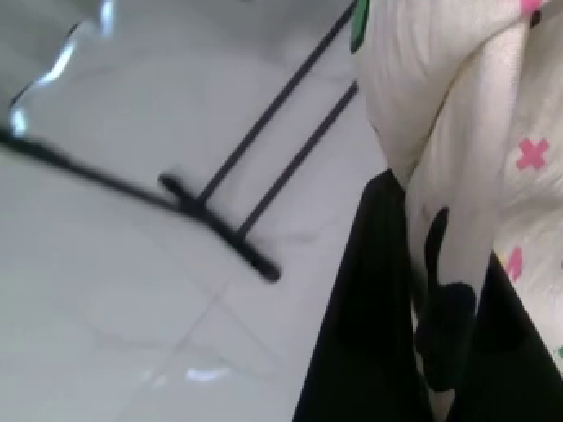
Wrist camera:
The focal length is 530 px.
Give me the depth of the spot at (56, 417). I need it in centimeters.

It's about 132.9 cm away.

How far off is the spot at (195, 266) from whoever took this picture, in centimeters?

Approximately 129.7 cm.

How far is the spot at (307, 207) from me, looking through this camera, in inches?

Depth: 48.3 in.

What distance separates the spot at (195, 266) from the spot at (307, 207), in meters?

They're about 0.305 m apart.

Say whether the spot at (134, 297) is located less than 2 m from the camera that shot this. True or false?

True

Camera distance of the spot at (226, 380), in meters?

1.202 m.

